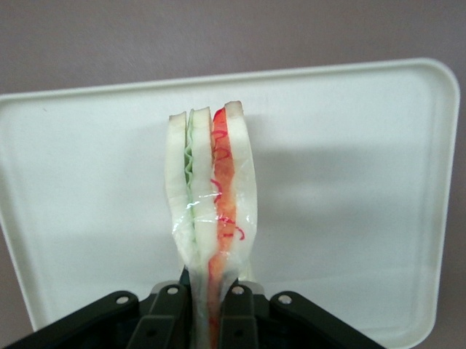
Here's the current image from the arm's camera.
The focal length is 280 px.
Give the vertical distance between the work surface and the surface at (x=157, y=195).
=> 0.0 cm
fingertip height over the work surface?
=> 8.8 cm
